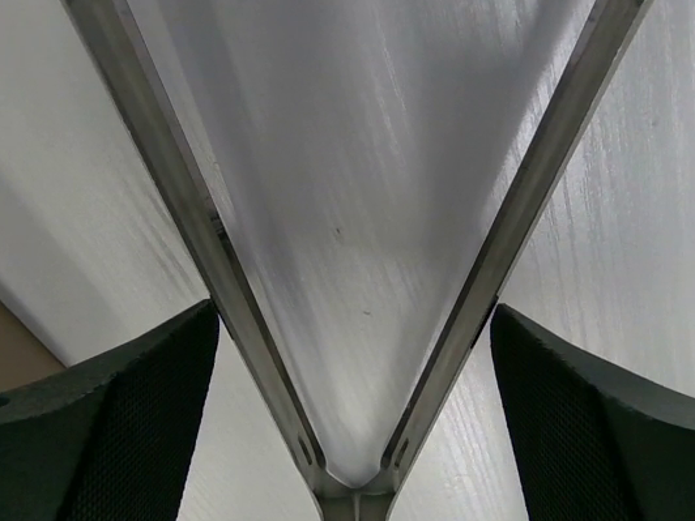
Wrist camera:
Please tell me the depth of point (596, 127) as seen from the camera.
4.9 in
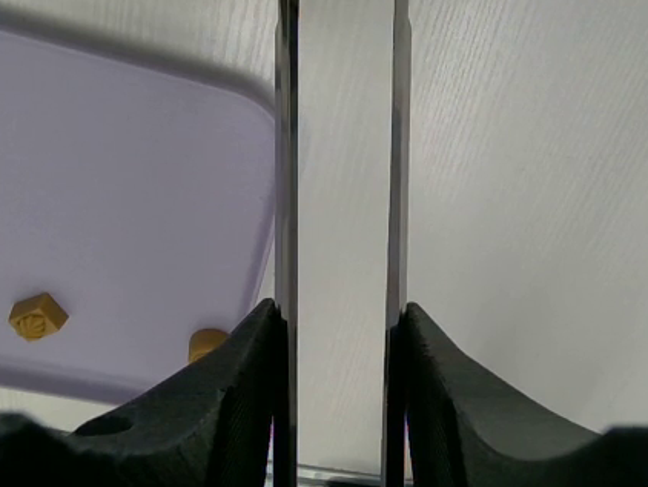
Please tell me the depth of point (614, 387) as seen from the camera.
15.6 in
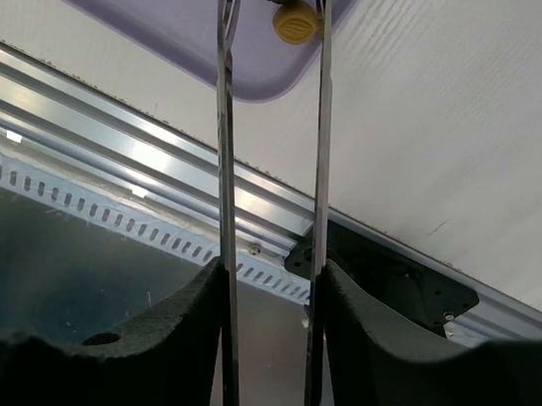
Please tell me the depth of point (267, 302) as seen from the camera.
16.6 in
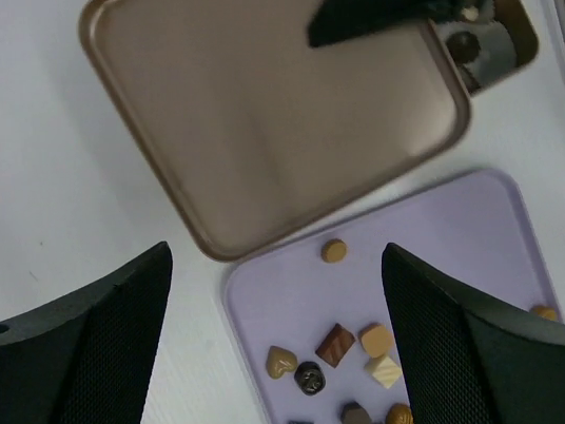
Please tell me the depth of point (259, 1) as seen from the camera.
9.7 in
